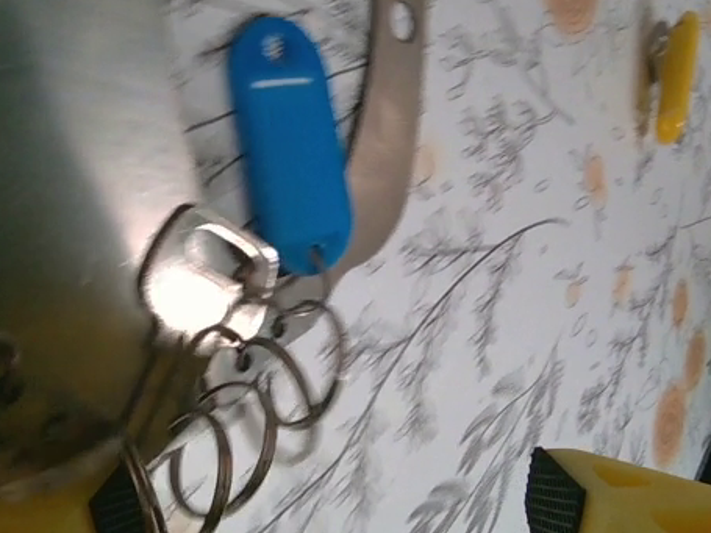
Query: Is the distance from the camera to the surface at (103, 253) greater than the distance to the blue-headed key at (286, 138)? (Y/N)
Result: N
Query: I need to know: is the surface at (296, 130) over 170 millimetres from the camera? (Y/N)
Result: N
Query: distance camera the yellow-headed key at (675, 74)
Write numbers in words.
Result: two hundred twenty-six millimetres
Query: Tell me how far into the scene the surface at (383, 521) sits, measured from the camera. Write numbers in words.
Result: one hundred forty-six millimetres
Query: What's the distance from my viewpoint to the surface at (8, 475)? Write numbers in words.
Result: eighty-five millimetres
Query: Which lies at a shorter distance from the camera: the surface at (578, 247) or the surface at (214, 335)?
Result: the surface at (214, 335)
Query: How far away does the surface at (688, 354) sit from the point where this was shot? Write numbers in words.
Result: two hundred ninety-five millimetres
